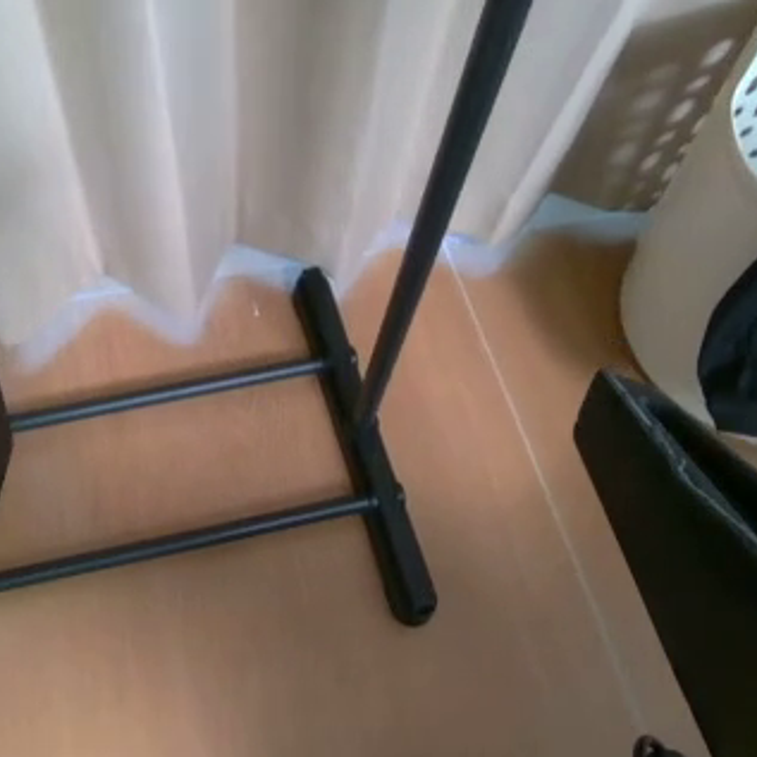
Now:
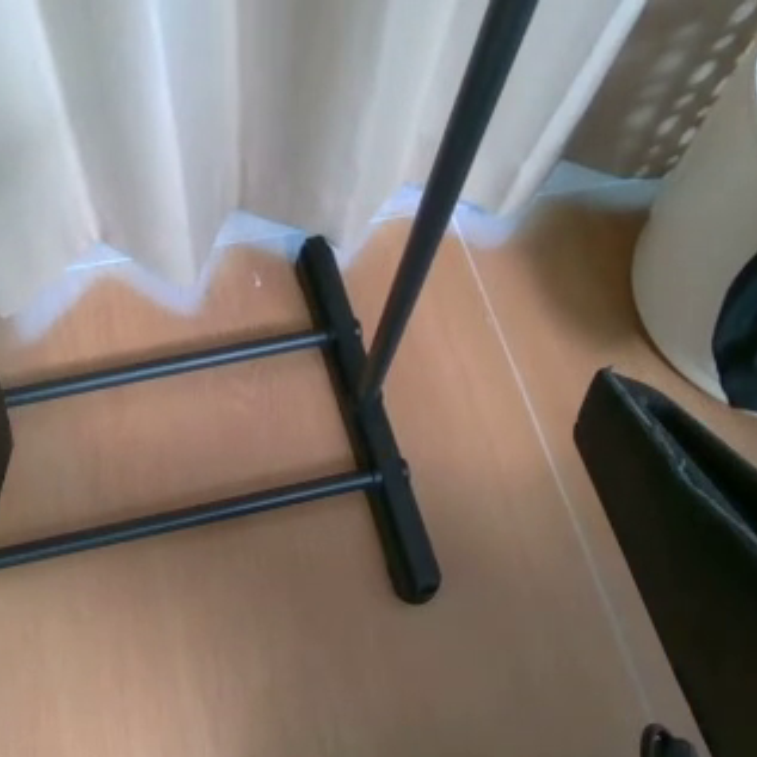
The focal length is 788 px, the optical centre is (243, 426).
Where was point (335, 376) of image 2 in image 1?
[331, 402]
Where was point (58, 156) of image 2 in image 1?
[62, 189]
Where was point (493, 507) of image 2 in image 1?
[487, 530]
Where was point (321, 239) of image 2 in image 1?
[317, 271]
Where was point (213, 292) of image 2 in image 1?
[212, 322]
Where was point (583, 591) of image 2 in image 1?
[578, 612]
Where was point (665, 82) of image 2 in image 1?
[645, 120]
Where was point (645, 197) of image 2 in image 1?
[631, 229]
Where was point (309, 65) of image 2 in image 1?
[304, 103]
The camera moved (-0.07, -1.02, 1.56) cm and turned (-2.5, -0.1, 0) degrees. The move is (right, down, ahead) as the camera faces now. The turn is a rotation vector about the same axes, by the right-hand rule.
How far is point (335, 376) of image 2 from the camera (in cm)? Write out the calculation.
In image 1: (331, 402)
Lens distortion: small
With the camera's turn undone = (331, 402) rotated by (2.5, 0.1, 0) degrees = (333, 368)
Parallax in y = 368 - 376 = -8 px, too small to triangulate
Estimated depth ≈ 82.7 cm
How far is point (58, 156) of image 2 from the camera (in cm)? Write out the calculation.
In image 1: (62, 189)
Lens distortion: small
With the camera's turn undone = (62, 189) rotated by (2.5, 0.1, 0) degrees = (61, 151)
Parallax in y = 151 - 156 = -5 px, too small to triangulate
Estimated depth ≈ 70.9 cm
